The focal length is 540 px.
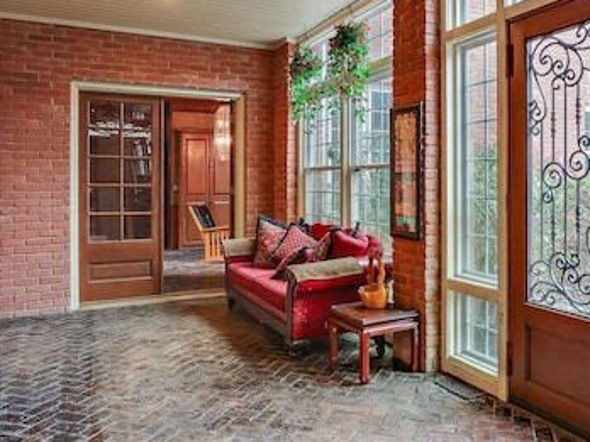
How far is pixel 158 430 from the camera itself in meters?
3.07

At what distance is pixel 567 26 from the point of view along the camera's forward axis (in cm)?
270

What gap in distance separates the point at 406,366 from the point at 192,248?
26.5 feet

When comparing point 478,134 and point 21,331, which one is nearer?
point 478,134

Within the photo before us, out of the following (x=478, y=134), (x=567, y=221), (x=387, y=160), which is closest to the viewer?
(x=567, y=221)

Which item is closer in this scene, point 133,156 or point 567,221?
point 567,221

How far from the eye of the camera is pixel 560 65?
9.15 feet

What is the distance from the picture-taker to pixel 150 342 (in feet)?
15.5

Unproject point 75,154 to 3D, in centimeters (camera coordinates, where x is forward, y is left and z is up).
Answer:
(587, 226, 71)

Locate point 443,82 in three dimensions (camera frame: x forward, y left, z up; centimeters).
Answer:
(361, -104, 97)

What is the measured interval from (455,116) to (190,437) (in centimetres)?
258

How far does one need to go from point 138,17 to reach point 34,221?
230 cm

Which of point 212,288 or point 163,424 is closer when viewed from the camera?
point 163,424

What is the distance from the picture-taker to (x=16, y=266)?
18.7 ft

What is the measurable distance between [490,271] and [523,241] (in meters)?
0.50

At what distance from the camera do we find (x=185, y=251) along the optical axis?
35.7 feet

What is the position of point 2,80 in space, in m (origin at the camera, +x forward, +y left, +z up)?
(5.53, 2.83, 1.39)

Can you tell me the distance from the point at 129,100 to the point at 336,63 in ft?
8.72

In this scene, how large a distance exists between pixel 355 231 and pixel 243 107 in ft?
8.61

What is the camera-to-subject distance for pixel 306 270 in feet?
13.3

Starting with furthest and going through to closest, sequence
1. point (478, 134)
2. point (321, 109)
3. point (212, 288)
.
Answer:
1. point (212, 288)
2. point (321, 109)
3. point (478, 134)

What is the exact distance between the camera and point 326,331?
4.19m

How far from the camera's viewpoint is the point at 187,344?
4639 millimetres
